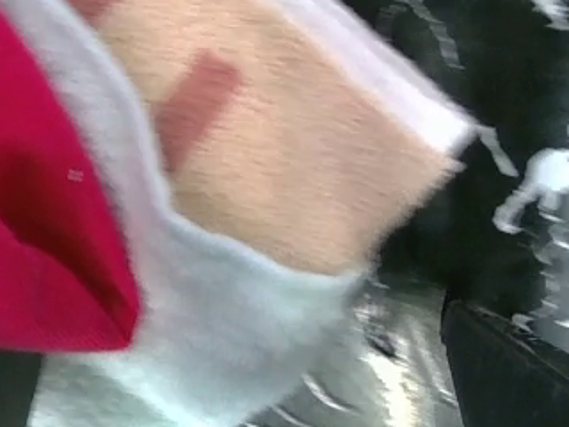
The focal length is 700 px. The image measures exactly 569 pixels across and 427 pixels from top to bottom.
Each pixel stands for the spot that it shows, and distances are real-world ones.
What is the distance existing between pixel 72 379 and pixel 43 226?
3.9 centimetres

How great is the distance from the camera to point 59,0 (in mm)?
107

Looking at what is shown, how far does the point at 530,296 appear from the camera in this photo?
149 mm

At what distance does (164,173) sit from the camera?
0.366ft

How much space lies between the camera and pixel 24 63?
0.102m

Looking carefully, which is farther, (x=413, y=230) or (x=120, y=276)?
(x=413, y=230)

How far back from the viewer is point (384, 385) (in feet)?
0.536

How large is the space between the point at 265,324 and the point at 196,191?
28 mm

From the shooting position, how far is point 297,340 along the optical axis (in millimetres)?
126

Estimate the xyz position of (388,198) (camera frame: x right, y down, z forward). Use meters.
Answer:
(0.018, -0.003, 0.121)

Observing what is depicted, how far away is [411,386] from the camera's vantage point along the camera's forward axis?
162mm

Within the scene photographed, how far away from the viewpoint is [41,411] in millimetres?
136

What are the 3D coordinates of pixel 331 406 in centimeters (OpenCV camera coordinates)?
(1.1, 4.7, 16.8)

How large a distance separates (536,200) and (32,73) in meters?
0.098

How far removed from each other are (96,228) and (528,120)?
85 millimetres

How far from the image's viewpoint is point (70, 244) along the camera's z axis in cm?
10.8

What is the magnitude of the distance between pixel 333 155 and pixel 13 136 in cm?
5.1

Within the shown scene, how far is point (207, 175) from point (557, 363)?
0.061 metres

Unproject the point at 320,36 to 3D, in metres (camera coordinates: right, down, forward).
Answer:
(0.006, -0.030, 0.120)

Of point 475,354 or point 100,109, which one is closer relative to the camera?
point 100,109

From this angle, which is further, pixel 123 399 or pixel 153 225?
pixel 123 399
